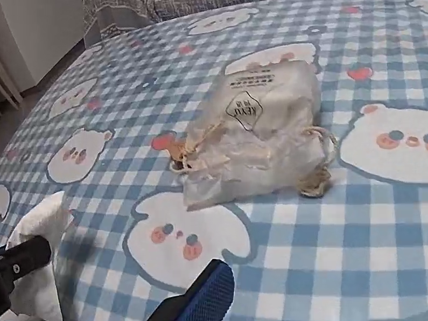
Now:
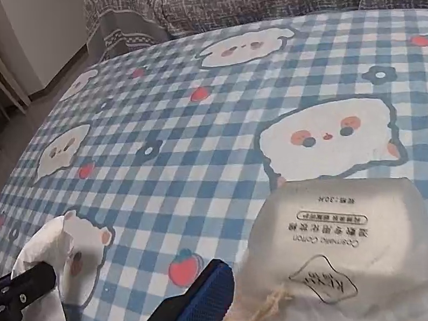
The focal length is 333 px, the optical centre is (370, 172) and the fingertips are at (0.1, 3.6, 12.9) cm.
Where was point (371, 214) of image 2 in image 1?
[277, 73]
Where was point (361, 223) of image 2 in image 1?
[270, 77]
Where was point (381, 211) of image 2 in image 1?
[284, 72]
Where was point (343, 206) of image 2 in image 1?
[263, 73]
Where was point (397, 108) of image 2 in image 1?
[321, 46]
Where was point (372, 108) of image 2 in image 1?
[305, 48]
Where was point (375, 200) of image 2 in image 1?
[282, 69]
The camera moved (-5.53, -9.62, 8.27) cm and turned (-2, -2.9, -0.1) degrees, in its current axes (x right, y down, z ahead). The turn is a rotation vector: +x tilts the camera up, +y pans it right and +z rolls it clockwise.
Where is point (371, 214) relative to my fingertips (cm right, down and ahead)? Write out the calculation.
Same point in image 1: (277, 73)
Lens distortion: small
With the camera's turn undone = (277, 73) rotated by (2, 2.9, 0.1) degrees = (294, 61)
Disparity in y = 61 - 214 = -153 px
Pixels from centre = 61 - 172 = -111 px
Depth = (focal length * move down - pixels from centre * move ahead) / disparity = (333 * (-9.62) - (-111) * 8.27) / (-153) = (-3203.46 - (-917.97)) / (-153) = -2285.49 / (-153) = 14.9 cm
Right of the camera = (x - centre x) * depth / focal length = (371 - 370) * 14.9 / 333 = 0.0 cm
Down from the camera = (y - centre y) * depth / focal length = (214 - 172) * 14.9 / 333 = 1.9 cm
From the fingertips = (right, down, depth) - fingertips = (0.0, 1.9, 14.9) - (0.1, 3.6, 12.9) = (-0.1, -1.7, 2.0) cm
Would the fingertips close on that exact spot? no
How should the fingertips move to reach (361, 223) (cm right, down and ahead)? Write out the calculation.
Same point in image 1: (270, 77)
Lens distortion: small
With the camera's turn undone = (270, 77) rotated by (2, 2.9, 0.1) degrees = (287, 66)
Disparity in y = 66 - 223 = -157 px
Pixels from centre = 66 - 172 = -106 px
Depth = (focal length * move down - pixels from centre * move ahead) / disparity = (333 * (-9.62) - (-106) * 8.27) / (-157) = (-3203.46 - (-876.62)) / (-157) = -2326.84 / (-157) = 14.8 cm
Right of the camera = (x - centre x) * depth / focal length = (361 - 370) * 14.8 / 333 = -0.4 cm
Down from the camera = (y - centre y) * depth / focal length = (223 - 172) * 14.8 / 333 = 2.3 cm
From the fingertips = (right, down, depth) - fingertips = (-0.4, 2.3, 14.8) - (0.1, 3.6, 12.9) = (-0.5, -1.3, 1.9) cm
Would the fingertips close on that exact spot? no
